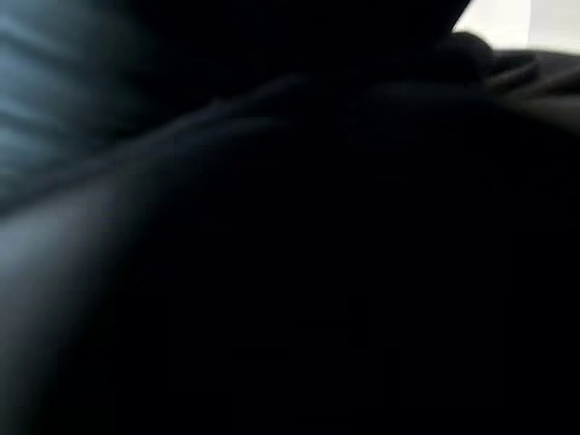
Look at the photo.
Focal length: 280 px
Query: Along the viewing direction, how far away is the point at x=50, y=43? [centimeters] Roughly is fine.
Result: roughly 9 centimetres
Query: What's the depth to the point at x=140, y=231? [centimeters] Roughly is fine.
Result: roughly 5 centimetres
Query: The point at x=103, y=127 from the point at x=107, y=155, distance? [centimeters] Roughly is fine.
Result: roughly 5 centimetres
